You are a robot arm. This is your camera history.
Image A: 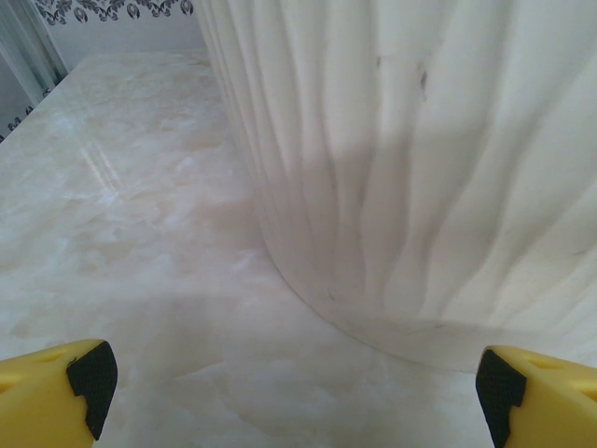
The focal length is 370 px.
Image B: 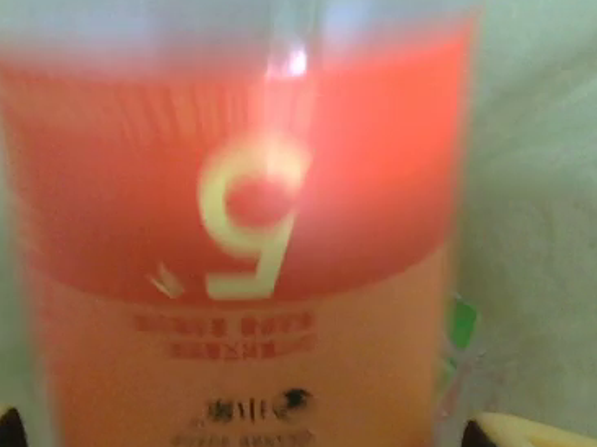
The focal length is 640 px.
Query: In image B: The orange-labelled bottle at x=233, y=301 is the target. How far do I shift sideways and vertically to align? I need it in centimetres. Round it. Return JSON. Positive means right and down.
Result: {"right_cm": 0, "down_cm": -3}
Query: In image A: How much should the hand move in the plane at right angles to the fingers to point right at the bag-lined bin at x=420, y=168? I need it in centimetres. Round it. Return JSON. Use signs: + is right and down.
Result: {"right_cm": 3, "down_cm": -5}
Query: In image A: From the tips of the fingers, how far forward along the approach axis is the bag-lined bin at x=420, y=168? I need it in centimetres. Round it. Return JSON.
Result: {"value_cm": 1}
